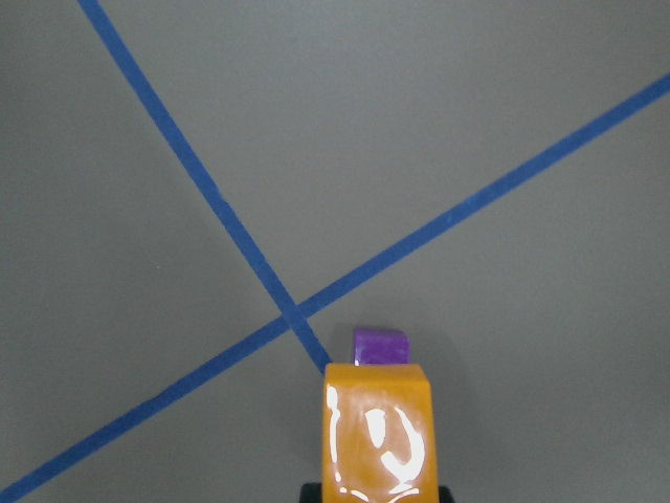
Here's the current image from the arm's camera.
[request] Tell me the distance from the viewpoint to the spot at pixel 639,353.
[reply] 11.4 inches
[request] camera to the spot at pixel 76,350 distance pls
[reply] 11.4 inches
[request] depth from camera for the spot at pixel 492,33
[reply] 11.2 inches
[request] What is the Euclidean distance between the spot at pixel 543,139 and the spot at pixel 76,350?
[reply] 12.0 inches
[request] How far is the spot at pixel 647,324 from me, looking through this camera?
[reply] 11.4 inches
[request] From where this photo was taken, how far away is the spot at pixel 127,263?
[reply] 11.3 inches
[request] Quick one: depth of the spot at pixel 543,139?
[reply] 11.2 inches
